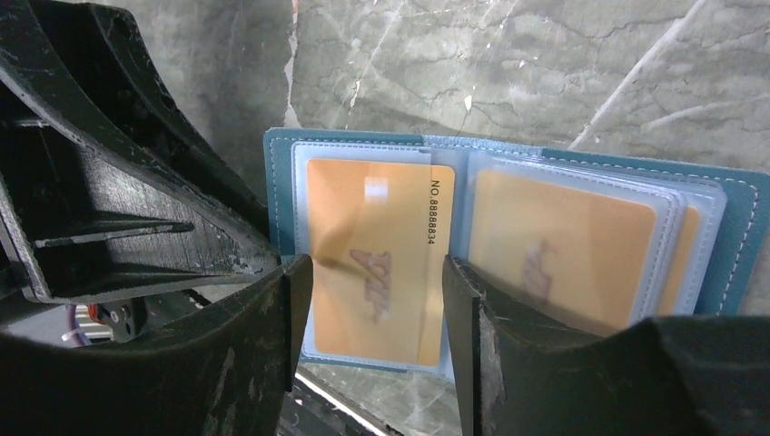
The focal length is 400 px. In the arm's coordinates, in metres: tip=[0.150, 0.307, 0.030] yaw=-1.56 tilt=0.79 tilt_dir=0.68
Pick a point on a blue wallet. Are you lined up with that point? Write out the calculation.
Blue wallet: at (745, 183)
Where the gripper would land if lowered straight down: (380, 263)
Offset right in the image ~ 0.103 m
Offset up in the image ~ 0.039 m
Image right, in the arm's axes = (cos(yaw), sin(yaw)) = (cos(-1.56), sin(-1.56)) = (0.011, -1.000)
Image up, in the arm's axes = (-sin(yaw), cos(yaw)) = (1.000, 0.011)
Move = offset right * image right + offset up * image up = 0.103 * (0.011, -1.000) + 0.039 * (1.000, 0.011) = (0.040, -0.103) m
Target = tip + move = (0.150, 0.307) + (0.040, -0.103) = (0.190, 0.204) m
Distance to move = sqrt(0.040**2 + (-0.103)**2) = 0.110 m
Lined up (within 0.02 m)? 0.110 >= 0.02, so no
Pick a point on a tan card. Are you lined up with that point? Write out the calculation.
Tan card: at (378, 202)
Where the gripper would land if lowered straight down: (380, 263)
Offset right in the image ~ 0.000 m
Offset up in the image ~ 0.025 m
Image right, in the arm's axes = (cos(yaw), sin(yaw)) = (cos(-1.56), sin(-1.56)) = (0.011, -1.000)
Image up, in the arm's axes = (-sin(yaw), cos(yaw)) = (1.000, 0.011)
Move = offset right * image right + offset up * image up = 0.000 * (0.011, -1.000) + 0.025 * (1.000, 0.011) = (0.025, 0.000) m
Target = tip + move = (0.150, 0.307) + (0.025, 0.000) = (0.175, 0.307) m
Distance to move = sqrt(0.025**2 + 0.000**2) = 0.025 m
Lined up (within 0.02 m)? 0.025 >= 0.02, so no
